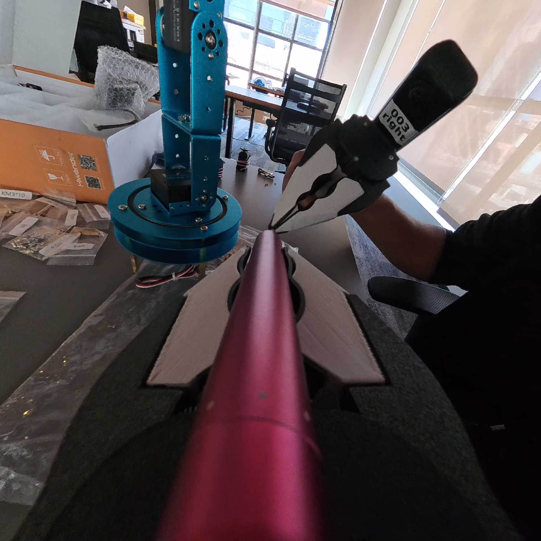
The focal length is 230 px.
What's the camera depth reading for the spot at [407, 226]?
1. 71.9 cm 2. 34.7 cm
2
What's the camera-distance offset of the spot at [469, 18] beyond the spot at [512, 451]?
1. 103.0 cm 2. 206.1 cm
2
Compute the norm of the vector from the spot at [512, 23] to the spot at [352, 226].
1. 413.0 cm 2. 890.2 cm 3. 88.9 cm 4. 191.6 cm
4
Which has more distance from the camera: the spot at [512, 23] or the spot at [239, 281]?
1. the spot at [512, 23] 2. the spot at [239, 281]
1
